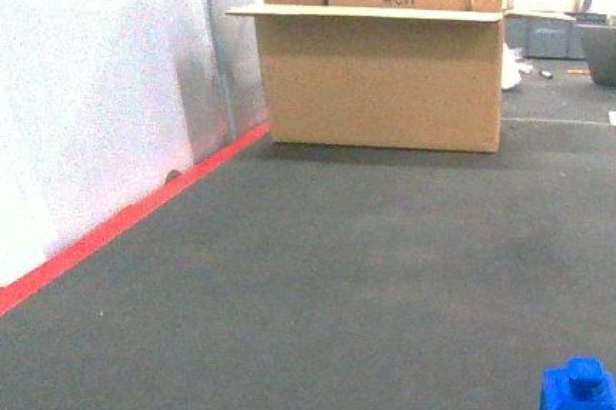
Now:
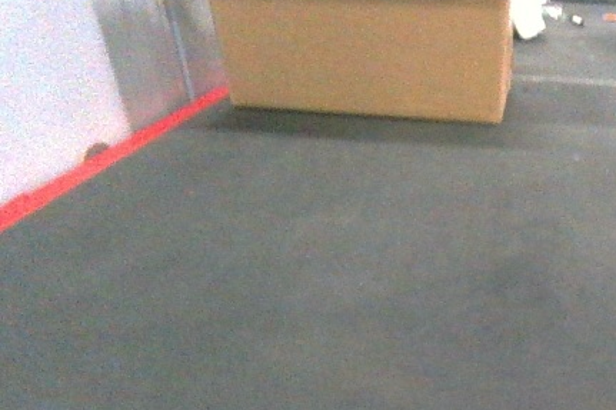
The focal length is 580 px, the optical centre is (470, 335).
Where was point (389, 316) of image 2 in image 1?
[443, 272]
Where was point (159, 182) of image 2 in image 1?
[235, 195]
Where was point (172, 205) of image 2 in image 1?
[252, 209]
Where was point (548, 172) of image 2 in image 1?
[540, 184]
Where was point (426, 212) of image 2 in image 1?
[452, 211]
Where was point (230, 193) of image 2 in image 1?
[295, 201]
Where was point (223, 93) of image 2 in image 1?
[264, 132]
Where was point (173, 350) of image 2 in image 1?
[293, 294]
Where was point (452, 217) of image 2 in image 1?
[473, 214]
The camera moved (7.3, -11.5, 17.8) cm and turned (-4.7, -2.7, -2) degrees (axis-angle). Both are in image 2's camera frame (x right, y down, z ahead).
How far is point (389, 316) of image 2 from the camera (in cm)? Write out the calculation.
In image 1: (443, 272)
Lens distortion: small
With the camera's turn undone = (443, 272) rotated by (4.7, 2.7, 2) degrees = (473, 223)
Shift in y = 223 − 316 = -93 px
Pixels from centre = 223 − 335 = -112 px
Depth = (focal length × move down − pixels from centre × move ahead) / shift = (580 × (-11.5) − (-112) × 17.8) / (-93) = (-6670 − (-1993.6)) / (-93) = -4676.4 / (-93) = 50.3 cm
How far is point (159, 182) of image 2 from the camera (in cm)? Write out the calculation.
In image 1: (235, 195)
Lens distortion: small
With the camera's turn undone = (235, 195) rotated by (4.7, 2.7, 2) degrees = (267, 139)
Shift in x = 267 − 159 = 108 px
Pixels from centre = 267 − 470 = -203 px
Depth = (focal length × move right − pixels from centre × move ahead) / shift = (580 × 7.3 − (-203) × 17.8) / 108 = (4234 − (-3613.4)) / 108 = 7847.4 / 108 = 72.7 cm
